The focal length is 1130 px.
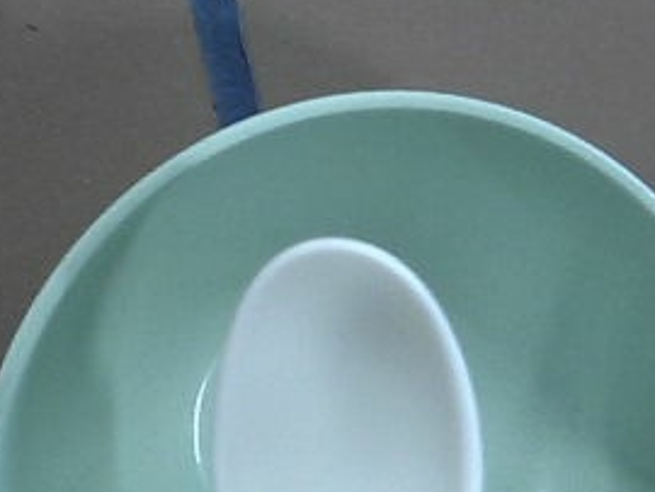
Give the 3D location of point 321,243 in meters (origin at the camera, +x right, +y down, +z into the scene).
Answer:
(-0.001, 0.000, 0.176)

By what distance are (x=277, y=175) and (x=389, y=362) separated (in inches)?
2.00

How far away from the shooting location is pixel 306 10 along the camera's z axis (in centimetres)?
23.3

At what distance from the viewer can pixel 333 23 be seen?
23.5 centimetres

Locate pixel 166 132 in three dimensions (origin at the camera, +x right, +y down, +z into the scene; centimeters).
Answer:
(-3.3, -2.3, 23.0)

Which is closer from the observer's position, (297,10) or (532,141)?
(532,141)

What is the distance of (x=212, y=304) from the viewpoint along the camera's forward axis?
0.218 metres

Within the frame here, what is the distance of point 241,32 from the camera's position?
0.760ft

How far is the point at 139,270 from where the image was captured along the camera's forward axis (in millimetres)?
206

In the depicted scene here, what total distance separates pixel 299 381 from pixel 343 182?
2.02 inches

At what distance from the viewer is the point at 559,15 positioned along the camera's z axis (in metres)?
0.246

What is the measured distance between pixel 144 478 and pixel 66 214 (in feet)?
0.179

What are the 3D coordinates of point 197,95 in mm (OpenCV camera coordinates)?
(-27, -31, 231)

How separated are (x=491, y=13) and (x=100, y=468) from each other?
124 millimetres

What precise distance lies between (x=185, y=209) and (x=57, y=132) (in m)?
0.040

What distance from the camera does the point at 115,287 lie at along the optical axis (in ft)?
0.669

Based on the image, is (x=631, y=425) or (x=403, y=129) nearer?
(x=403, y=129)

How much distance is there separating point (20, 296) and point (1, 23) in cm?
5.6

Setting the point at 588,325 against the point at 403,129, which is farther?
the point at 588,325

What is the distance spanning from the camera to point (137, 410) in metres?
0.217

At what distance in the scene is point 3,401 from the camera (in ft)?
0.613
